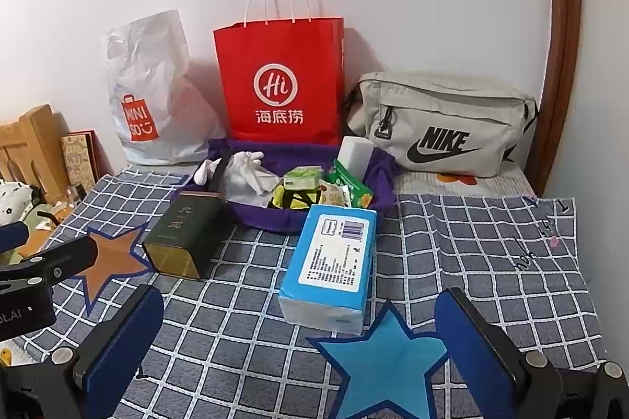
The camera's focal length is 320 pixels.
Input: For my lab report, what is the width of the blue tissue pack near column 323, row 291? (Unit: millimeters) Number only.
Output: 89
Input: In the actual world, the blue tissue pack near column 323, row 291 is how far from the white Nike bag near column 433, row 122? (Unit: millimeters) Number only.
Output: 383
Input: Please report the distance between the lens and the green packet near column 361, row 195. (Unit: millimeters) Number only.
Output: 474
Input: Which is at less depth: the blue tissue pack near column 323, row 291 or the white Nike bag near column 433, row 122?
Output: blue tissue pack
